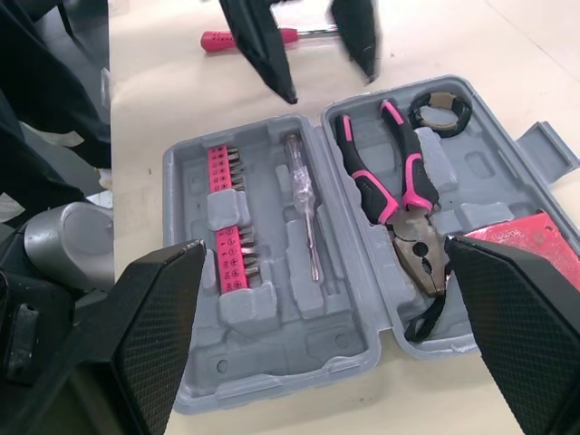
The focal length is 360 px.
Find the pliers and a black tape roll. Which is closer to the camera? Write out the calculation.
Pliers: pixel (418, 242), depth: about 22.1 cm
Black tape roll: pixel (439, 100), depth: about 28.3 cm
Comparison: 22.1 < 28.3
Closer: pliers
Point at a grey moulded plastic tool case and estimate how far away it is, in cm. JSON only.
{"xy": [288, 334], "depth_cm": 20.8}
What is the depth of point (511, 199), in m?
0.234
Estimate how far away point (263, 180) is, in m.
0.270
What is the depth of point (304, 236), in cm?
23.4
